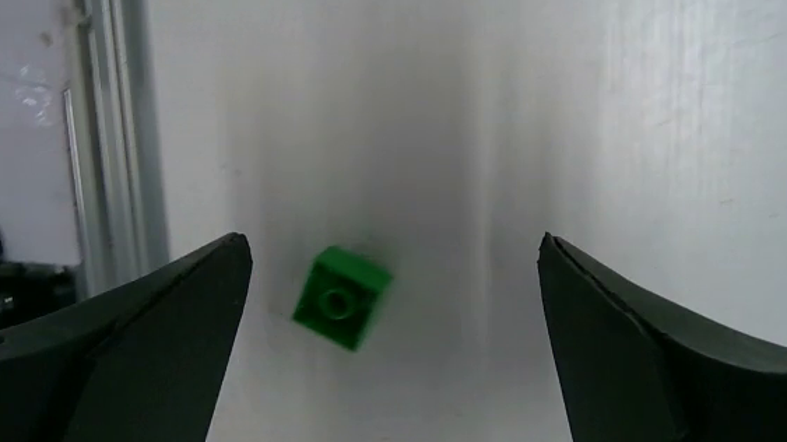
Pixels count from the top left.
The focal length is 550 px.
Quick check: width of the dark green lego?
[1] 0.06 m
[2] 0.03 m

2

